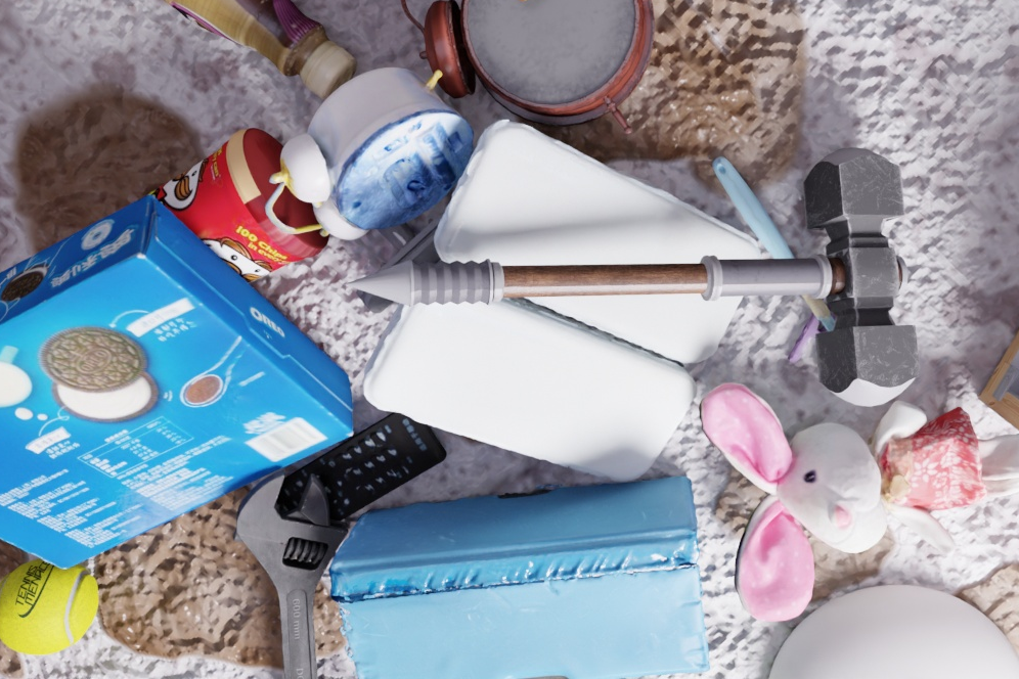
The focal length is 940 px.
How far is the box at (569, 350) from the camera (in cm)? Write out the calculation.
Edges: (632, 177), (499, 448)
True size ≈ 18.2 cm
Apparent size = sqrt((632 - 499)^2 + (448 - 177)^2) = 302 px
Distance = focal length * true size / apparent size = 940 * 18.2 / 302 = 56.6 cm
